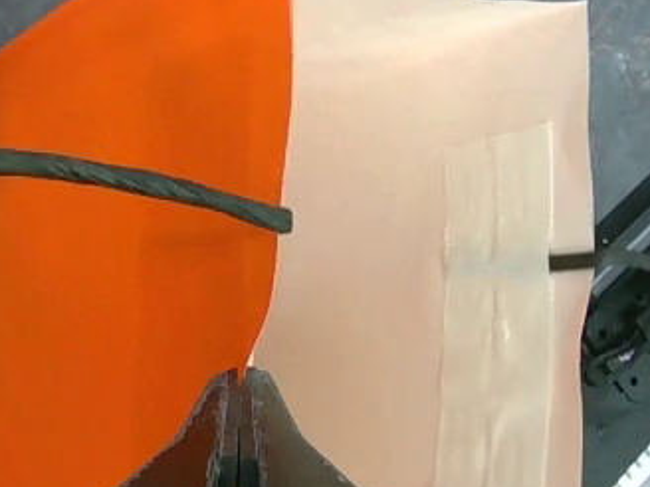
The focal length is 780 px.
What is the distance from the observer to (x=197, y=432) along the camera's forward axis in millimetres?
109

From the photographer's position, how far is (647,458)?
53.6cm

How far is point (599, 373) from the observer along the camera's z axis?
0.515 metres

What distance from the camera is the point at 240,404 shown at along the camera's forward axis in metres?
0.125

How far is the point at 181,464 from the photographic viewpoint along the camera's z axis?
3.77 inches

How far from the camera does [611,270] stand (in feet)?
1.754

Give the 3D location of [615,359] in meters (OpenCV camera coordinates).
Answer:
(0.188, 0.076, 0.520)

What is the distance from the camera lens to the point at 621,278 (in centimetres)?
53.4

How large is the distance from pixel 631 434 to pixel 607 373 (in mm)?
49

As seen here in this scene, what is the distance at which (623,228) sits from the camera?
552 millimetres

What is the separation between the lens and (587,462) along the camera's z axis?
50.9 centimetres

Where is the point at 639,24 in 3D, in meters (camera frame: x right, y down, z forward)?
(0.218, -0.152, 0.575)

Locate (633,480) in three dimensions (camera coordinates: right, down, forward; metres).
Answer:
(0.205, 0.159, 0.529)
